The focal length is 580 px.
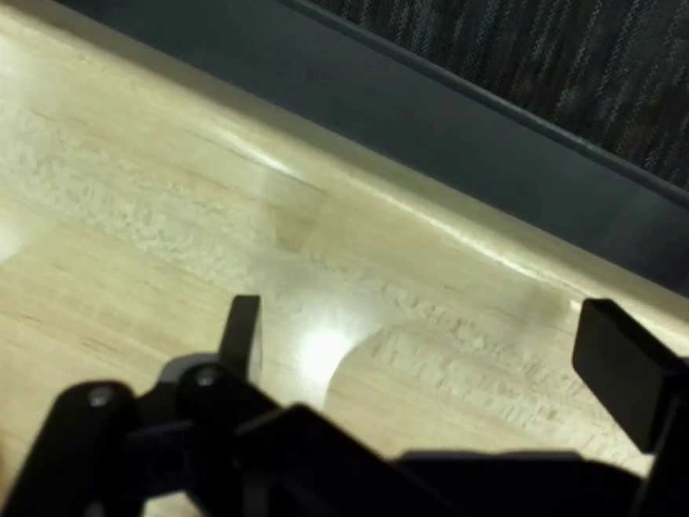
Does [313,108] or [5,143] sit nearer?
[5,143]

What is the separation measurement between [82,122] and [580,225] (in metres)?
1.094

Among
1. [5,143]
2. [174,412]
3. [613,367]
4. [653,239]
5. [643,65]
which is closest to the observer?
[174,412]

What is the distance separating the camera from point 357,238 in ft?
0.584

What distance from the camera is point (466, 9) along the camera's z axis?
1.024m

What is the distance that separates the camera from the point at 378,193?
17.4cm

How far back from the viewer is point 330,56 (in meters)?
1.102

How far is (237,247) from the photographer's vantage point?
0.184 meters

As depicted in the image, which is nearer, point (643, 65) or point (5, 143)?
point (5, 143)

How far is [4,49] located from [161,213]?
69 millimetres

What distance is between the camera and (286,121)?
7.34 inches

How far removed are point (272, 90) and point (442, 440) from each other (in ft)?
3.422

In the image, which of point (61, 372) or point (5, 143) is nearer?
point (5, 143)

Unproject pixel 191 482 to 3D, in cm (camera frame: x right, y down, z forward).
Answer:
(-3.0, 4.4, 11.3)

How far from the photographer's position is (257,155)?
0.571 ft

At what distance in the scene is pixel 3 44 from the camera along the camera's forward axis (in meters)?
0.173

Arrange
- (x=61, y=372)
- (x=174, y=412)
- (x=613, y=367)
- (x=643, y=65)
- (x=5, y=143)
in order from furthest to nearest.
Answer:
(x=643, y=65), (x=61, y=372), (x=5, y=143), (x=613, y=367), (x=174, y=412)

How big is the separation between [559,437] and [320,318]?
0.286ft

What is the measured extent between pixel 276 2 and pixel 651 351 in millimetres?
1091

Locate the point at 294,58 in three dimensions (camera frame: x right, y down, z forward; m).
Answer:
(-0.099, -0.388, 1.116)

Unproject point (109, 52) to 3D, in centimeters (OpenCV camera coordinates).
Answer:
(-7.3, -6.4, 17.5)

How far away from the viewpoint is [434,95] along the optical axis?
1.097 m

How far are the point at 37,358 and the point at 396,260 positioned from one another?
0.139 m
